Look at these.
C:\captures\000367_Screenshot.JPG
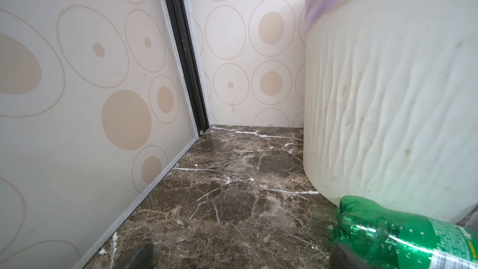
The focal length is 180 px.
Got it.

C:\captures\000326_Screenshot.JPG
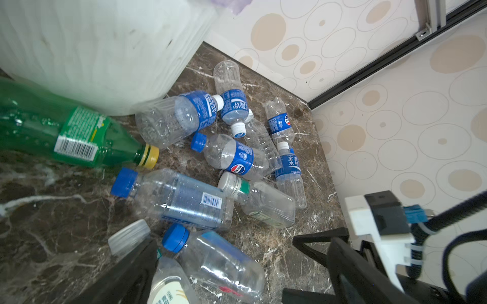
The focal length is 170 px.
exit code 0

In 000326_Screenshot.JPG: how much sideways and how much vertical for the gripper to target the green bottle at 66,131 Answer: 17.0 centimeters left and 3.0 centimeters up
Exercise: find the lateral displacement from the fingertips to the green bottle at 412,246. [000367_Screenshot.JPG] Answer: 14.4 centimeters right
